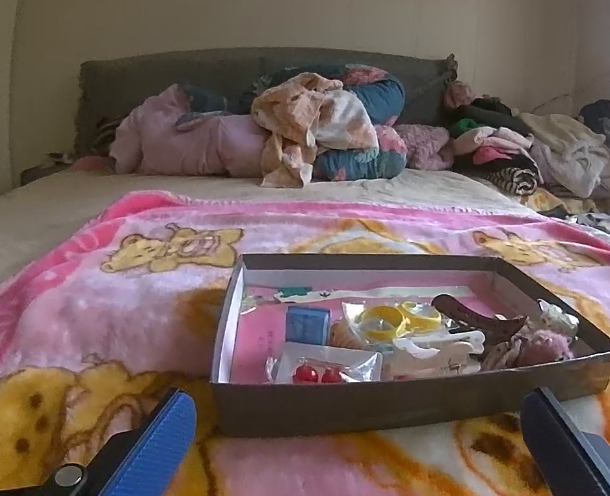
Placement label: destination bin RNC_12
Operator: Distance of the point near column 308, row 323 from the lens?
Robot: 277 mm
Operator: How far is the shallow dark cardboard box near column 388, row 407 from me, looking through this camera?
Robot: 217 mm
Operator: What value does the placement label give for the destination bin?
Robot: The placement label gives the value RNC_12.
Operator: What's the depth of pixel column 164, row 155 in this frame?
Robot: 1416 mm
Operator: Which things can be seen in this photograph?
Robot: A bed with a headboard, a patterned pink blanket, piles of clothes and bedding, a shallow box of small items, and two blue gripper fingers are visible.
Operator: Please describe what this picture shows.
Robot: The picture shows a shallow open container holding assorted small objects on a bed, with heaped fabrics in the background and parts of a gripper in the foreground.
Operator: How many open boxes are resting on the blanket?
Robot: There is one open box resting on the blanket.
